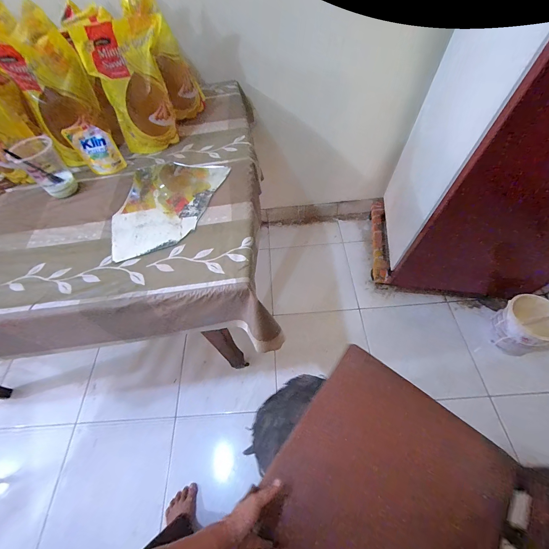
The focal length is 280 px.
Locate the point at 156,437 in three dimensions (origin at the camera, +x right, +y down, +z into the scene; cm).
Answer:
(-45.9, 63.7, 108.2)

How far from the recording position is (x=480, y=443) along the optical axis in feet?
1.808

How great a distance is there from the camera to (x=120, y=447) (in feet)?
3.517

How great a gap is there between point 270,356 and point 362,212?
0.982 meters

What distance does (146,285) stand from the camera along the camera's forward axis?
0.524 meters

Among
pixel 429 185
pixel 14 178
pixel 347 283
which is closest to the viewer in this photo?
pixel 14 178

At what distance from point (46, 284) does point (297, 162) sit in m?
1.216

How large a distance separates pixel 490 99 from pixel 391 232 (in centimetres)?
65.0

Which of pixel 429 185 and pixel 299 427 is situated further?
pixel 429 185

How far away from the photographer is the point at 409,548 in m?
0.490

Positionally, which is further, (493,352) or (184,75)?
(493,352)

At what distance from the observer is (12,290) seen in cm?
53.7

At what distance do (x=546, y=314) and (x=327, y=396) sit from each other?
104.5 centimetres

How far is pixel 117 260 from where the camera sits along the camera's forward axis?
55.3 cm

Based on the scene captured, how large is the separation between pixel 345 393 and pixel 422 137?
1006 millimetres

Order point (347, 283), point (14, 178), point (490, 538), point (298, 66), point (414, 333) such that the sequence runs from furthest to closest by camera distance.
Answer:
point (347, 283)
point (414, 333)
point (298, 66)
point (14, 178)
point (490, 538)

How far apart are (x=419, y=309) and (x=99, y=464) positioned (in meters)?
1.489

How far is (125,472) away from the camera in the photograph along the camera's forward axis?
104.4cm

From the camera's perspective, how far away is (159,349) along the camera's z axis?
1.291 m

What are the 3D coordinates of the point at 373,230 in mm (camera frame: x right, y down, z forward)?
(543, -242, 1511)

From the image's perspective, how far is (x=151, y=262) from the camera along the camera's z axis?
0.549 meters

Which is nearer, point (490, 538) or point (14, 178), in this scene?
point (490, 538)

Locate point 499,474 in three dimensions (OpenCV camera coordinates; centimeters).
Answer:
(44.3, 39.2, 54.2)
